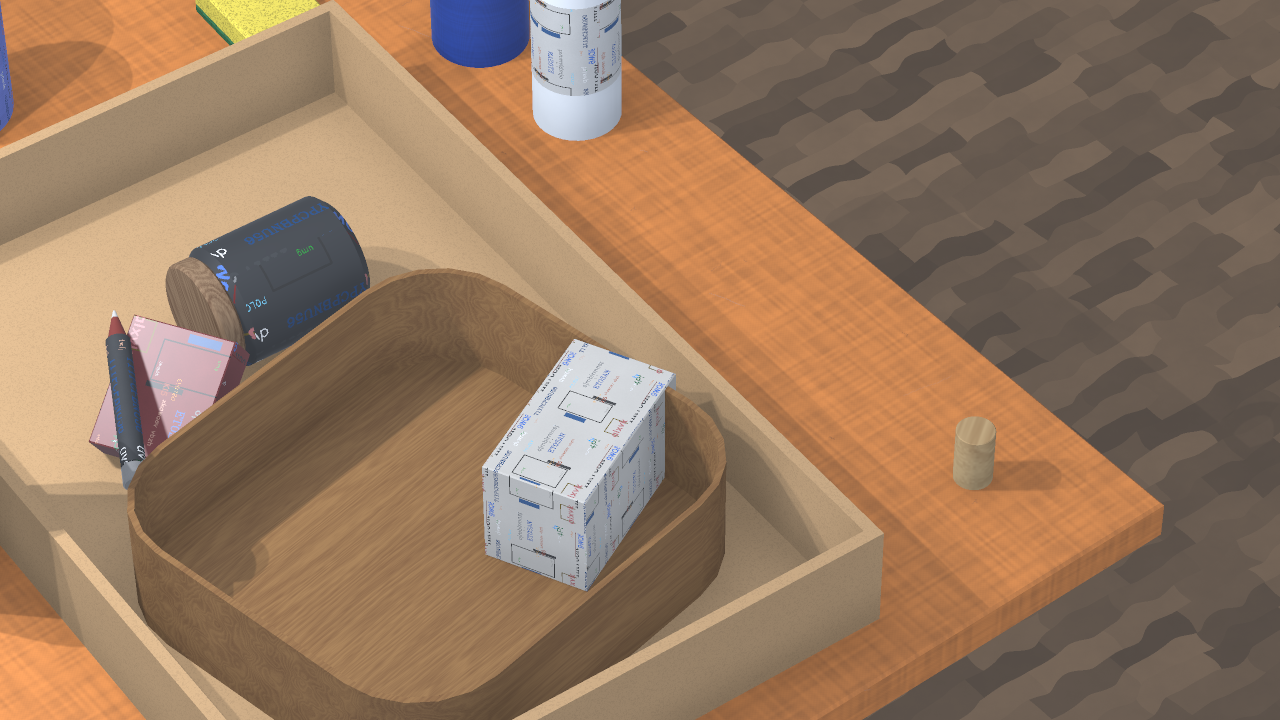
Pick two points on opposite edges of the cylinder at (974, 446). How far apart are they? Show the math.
Actual span ≈ 4.6 cm
Opposite edges: (972, 489), (976, 416)
Span in pixels = sqrt((976 - 972)^2 + (489 - 416)^2) = 73 px
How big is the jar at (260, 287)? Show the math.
Actual span ≈ 12.4 cm
Opposite edges: (181, 326), (357, 241)
Span in pixels = sqrt((357 - 181)^2 + (326 - 241)^2) = 195 px
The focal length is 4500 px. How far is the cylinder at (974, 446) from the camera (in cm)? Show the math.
Depth = focal length * actual span / span in pixels = 4500 * 4.6 / 73 = 283.6 cm
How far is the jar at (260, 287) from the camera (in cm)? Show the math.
Depth = focal length * actual span / span in pixels = 4500 * 12.4 / 195 = 286.2 cm
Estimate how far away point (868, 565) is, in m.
2.662
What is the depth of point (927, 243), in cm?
397.6
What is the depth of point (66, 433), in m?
2.812
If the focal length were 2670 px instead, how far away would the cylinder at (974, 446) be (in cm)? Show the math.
Depth = focal length * actual span / span in pixels = 2670 * 4.6 / 73 = 168.2 cm
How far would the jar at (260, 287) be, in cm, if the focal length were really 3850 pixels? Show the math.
Depth = focal length * actual span / span in pixels = 3850 * 12.4 / 195 = 244.8 cm
